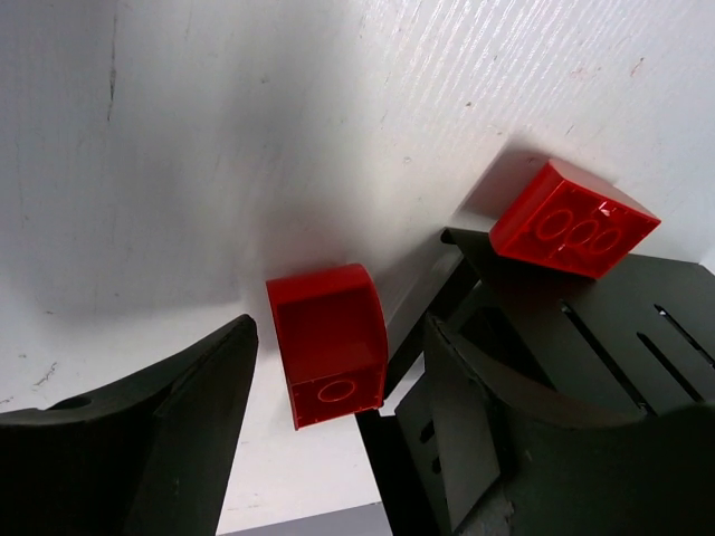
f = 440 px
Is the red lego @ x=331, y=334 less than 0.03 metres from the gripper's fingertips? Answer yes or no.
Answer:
Yes.
